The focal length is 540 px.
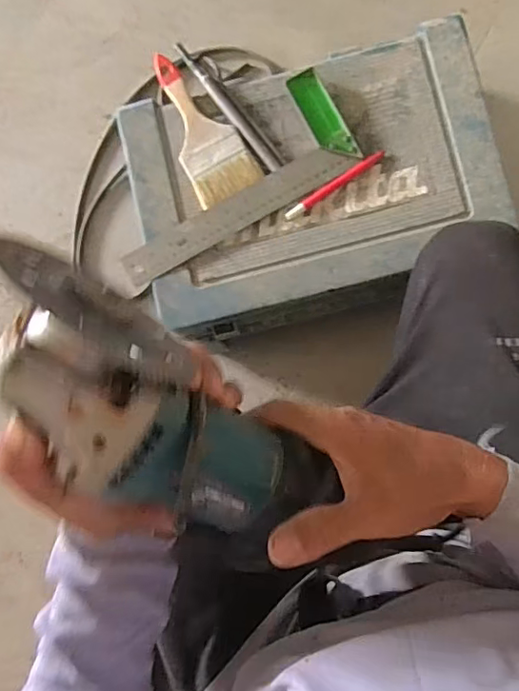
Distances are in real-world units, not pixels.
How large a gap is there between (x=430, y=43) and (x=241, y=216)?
0.297 metres

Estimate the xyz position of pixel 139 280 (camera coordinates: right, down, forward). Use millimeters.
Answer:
(-137, -74, 660)

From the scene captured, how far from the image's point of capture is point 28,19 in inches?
35.01

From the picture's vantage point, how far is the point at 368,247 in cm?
62.1

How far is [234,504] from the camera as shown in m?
0.282

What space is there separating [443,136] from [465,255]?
0.651ft

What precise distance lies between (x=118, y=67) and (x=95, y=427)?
779mm

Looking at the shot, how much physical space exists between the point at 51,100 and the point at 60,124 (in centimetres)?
3.9

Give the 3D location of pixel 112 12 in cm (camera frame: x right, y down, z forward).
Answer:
(-21.1, -49.0, 87.4)

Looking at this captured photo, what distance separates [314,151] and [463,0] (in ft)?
1.202

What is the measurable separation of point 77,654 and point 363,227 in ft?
1.649

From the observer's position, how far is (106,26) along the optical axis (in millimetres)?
874

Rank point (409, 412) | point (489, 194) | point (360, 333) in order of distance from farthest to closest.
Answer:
point (360, 333) > point (489, 194) > point (409, 412)

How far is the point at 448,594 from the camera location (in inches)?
13.39

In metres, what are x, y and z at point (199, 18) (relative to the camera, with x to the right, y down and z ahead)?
(-0.082, -0.473, 0.843)

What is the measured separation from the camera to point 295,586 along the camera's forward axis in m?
0.407

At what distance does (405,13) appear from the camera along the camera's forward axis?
791mm

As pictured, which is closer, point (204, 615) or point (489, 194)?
point (204, 615)

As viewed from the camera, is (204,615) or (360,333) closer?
(204,615)

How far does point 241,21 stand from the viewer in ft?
2.739

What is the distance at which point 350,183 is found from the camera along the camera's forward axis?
64.0cm

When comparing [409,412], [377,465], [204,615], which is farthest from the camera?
[409,412]

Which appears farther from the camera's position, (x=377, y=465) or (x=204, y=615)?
(x=204, y=615)
